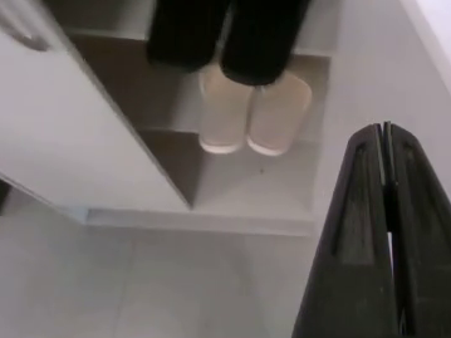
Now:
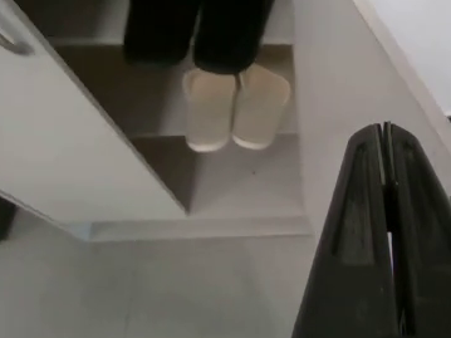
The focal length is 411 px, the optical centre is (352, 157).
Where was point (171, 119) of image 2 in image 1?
[183, 116]
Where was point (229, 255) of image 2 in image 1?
[228, 252]
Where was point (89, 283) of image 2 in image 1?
[83, 269]
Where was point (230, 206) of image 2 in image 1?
[235, 205]
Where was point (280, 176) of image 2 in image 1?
[289, 178]
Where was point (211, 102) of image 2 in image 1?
[228, 101]
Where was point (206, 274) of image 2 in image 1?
[204, 270]
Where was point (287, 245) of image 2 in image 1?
[288, 247]
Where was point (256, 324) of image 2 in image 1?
[252, 326]
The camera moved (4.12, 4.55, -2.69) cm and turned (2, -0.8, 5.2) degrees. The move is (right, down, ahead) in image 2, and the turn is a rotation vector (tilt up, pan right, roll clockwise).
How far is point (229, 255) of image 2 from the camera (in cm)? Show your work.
In image 1: (228, 252)
Lens distortion: small
Corrected for the turn = (228, 252) rotated by (-2, 0.8, -5.2) degrees = (243, 278)
Disparity in y = 278 - 255 = 23 px
Pixels from centre = 278 - 157 = 121 px
Depth = (focal length × move down - pixels from centre × move ahead) / disparity = (411 × 4.55 - 121 × (-2.69)) / 23 = (1870.05 - (-325.49)) / 23 = 2195.54 / 23 = 95.5 cm
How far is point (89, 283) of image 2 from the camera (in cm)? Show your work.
In image 1: (83, 269)
Lens distortion: small
Corrected for the turn = (83, 269) rotated by (-2, 0.8, -5.2) degrees = (100, 307)
Disparity in y = 307 - 283 = 24 px
Pixels from centre = 307 - 157 = 150 px
Depth = (focal length × move down - pixels from centre × move ahead) / disparity = (411 × 4.55 - 150 × (-2.69)) / 24 = (1870.05 - (-403.5)) / 24 = 2273.55 / 24 = 94.7 cm
